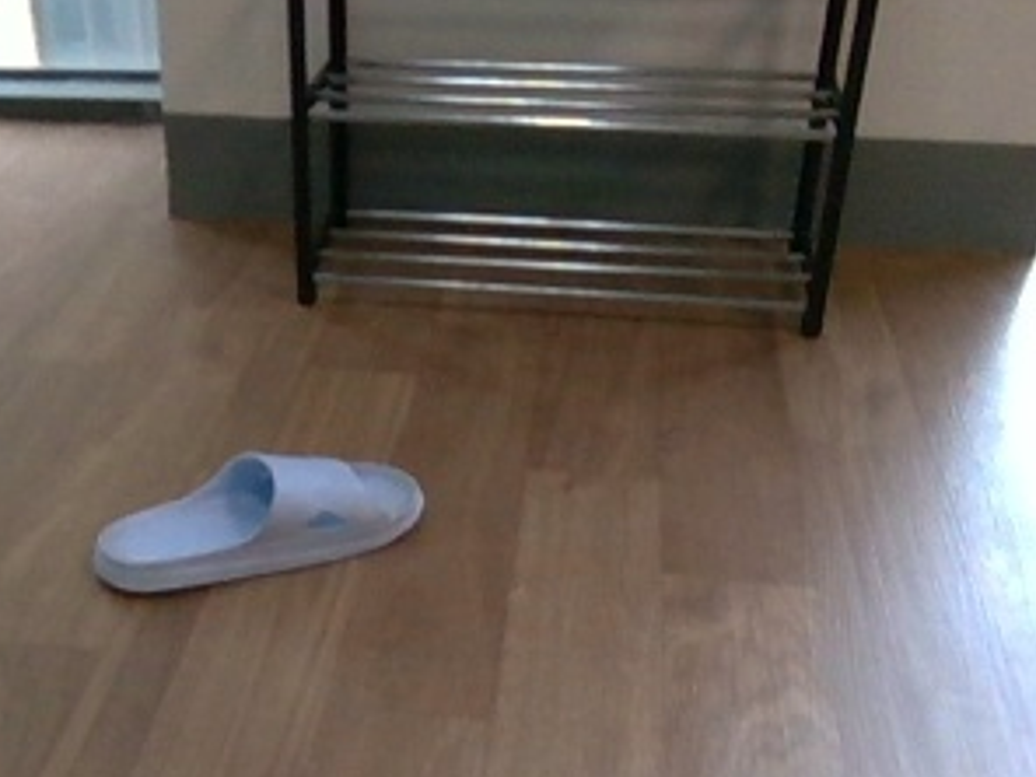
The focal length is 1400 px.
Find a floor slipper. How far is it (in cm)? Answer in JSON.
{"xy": [271, 516], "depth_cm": 99.6}
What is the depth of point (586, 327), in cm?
135.5
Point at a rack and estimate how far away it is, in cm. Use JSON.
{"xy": [526, 257], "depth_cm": 148.0}
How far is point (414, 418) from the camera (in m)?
1.21
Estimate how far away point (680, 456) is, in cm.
115.2
